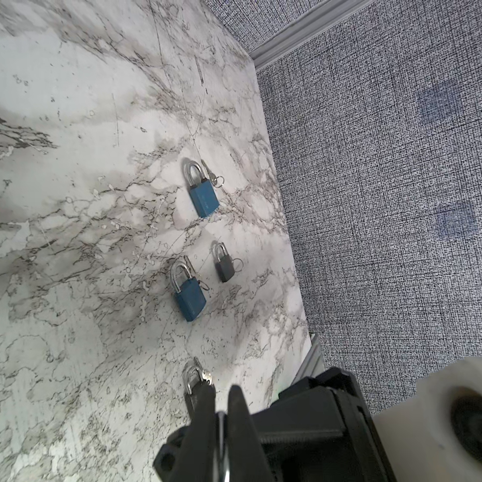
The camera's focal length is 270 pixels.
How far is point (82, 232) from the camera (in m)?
0.23
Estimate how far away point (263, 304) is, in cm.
49.3
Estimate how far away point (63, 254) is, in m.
0.21
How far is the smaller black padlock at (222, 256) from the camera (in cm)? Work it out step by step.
True size ≈ 5.5 cm
Edge pixels: (220, 242), (227, 281)
Apparent size = √((227 - 220)² + (281 - 242)²) = 40 px
Distance from the camera = focal length × true size / apparent size = 270 × 5.5 / 40 = 37.1 cm
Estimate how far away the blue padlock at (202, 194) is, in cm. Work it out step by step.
True size ≈ 7.5 cm
Edge pixels: (191, 160), (209, 214)
Apparent size = √((209 - 191)² + (214 - 160)²) = 57 px
Distance from the camera = focal length × true size / apparent size = 270 × 7.5 / 57 = 35.5 cm
